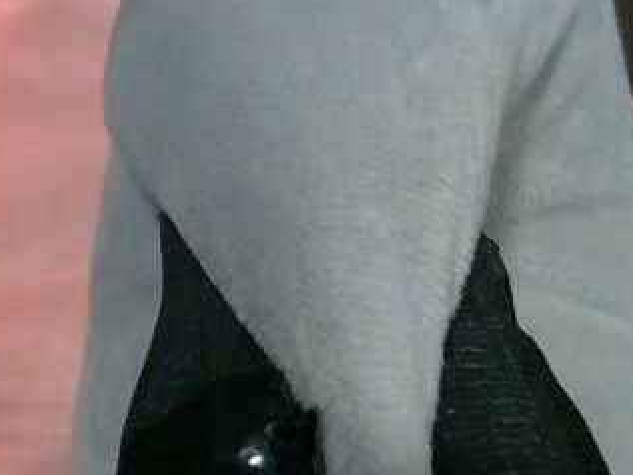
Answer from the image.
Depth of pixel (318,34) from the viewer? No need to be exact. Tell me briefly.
About 72 mm from the camera.
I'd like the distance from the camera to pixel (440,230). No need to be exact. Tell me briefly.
It's about 63 mm away.
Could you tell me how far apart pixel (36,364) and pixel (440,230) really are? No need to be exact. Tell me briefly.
Roughly 403 mm.
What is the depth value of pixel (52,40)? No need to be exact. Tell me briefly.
407 mm or so.
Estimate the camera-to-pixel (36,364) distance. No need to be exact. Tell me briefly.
429 mm, roughly.
